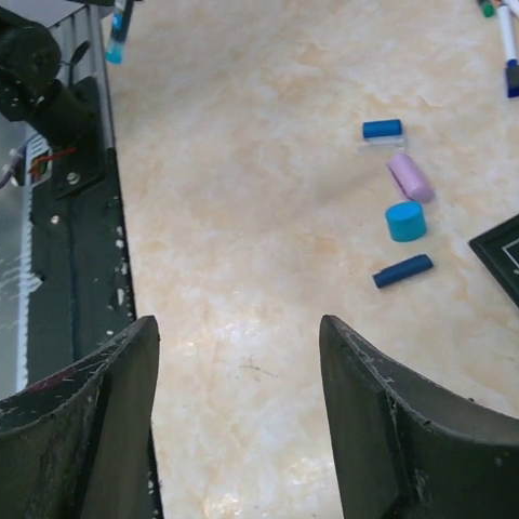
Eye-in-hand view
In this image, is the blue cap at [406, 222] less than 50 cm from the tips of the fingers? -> yes
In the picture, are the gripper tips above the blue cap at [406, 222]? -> no
